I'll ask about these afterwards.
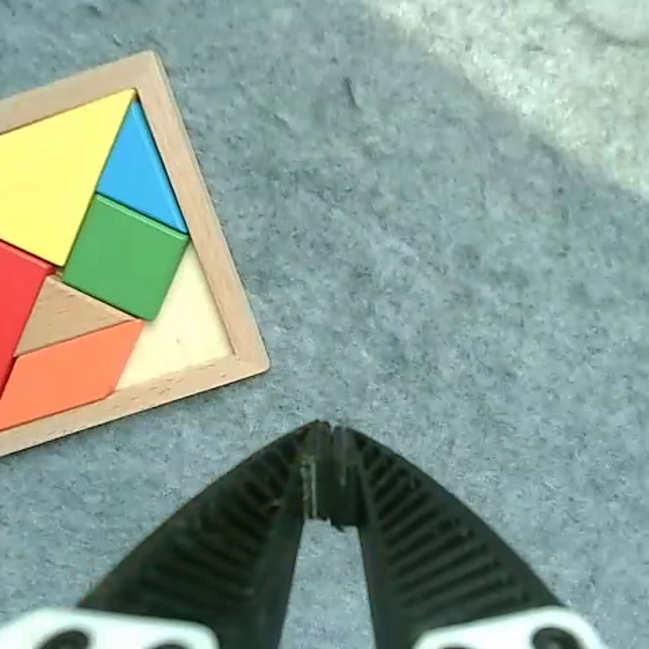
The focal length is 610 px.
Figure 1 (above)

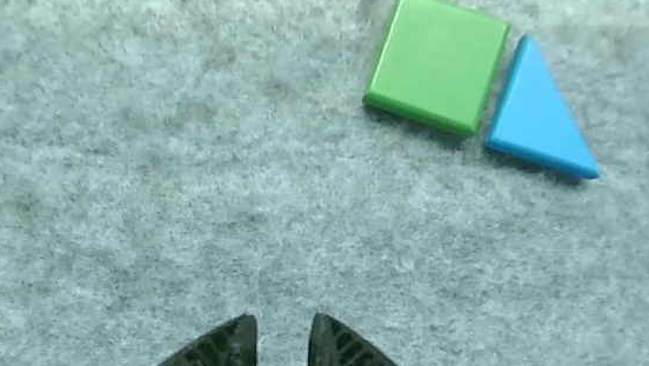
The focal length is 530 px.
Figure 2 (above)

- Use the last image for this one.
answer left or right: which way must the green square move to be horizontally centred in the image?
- Left
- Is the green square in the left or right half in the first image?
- Left
